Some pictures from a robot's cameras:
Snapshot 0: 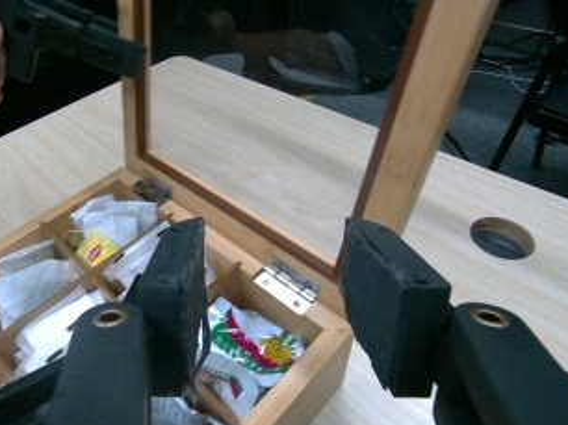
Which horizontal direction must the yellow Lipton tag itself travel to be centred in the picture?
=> Right.
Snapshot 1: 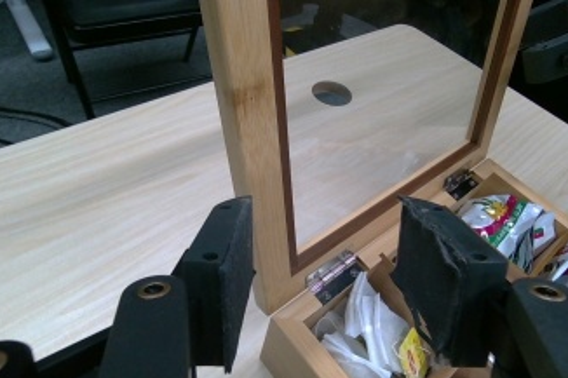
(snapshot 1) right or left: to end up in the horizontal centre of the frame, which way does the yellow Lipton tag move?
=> Left.
